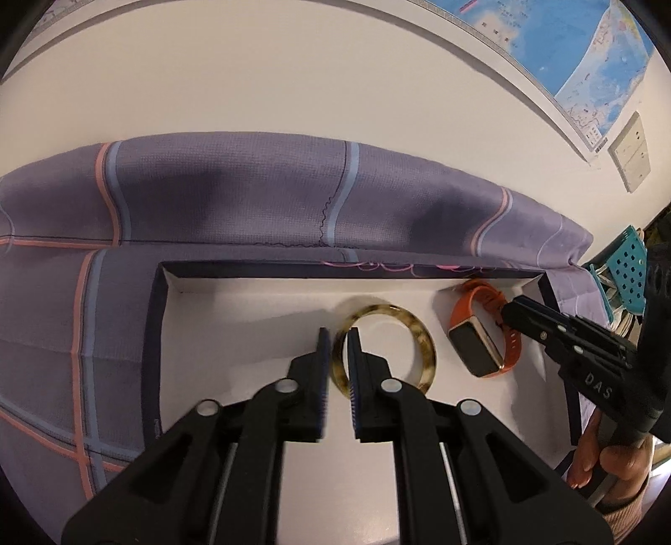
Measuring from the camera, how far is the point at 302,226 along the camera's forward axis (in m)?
0.189

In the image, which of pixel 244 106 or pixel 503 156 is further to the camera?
pixel 503 156

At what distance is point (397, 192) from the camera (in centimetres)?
18.0

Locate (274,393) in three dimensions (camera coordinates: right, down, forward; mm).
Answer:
(-19, 37, 71)

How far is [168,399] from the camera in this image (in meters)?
0.088

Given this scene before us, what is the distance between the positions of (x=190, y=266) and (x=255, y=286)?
0.114 feet

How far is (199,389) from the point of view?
10.1 centimetres

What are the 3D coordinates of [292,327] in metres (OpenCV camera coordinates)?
(-0.023, 0.029, 0.129)

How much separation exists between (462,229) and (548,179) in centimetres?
14.4

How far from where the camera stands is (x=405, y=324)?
149mm

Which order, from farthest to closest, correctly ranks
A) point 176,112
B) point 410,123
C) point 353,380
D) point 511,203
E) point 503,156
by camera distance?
point 511,203 → point 503,156 → point 410,123 → point 176,112 → point 353,380

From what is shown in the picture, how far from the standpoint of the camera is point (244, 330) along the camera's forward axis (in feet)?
0.397

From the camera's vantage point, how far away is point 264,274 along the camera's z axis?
0.399 feet

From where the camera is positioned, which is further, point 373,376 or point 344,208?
point 344,208

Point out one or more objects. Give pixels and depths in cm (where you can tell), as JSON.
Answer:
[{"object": "tortoiseshell bangle", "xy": [413, 331]}, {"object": "shallow dark-rimmed box", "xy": [153, 336], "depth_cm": 8.8}, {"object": "purple plaid cloth", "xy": [252, 197], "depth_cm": 15.8}, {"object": "orange-strapped watch", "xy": [476, 346], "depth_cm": 14.0}, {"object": "teal perforated basket", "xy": [627, 268]}, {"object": "wall socket", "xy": [631, 151]}]

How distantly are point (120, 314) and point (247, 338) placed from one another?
0.076 metres

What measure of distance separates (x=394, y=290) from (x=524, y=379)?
5.71 inches

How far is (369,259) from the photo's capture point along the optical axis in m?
0.133
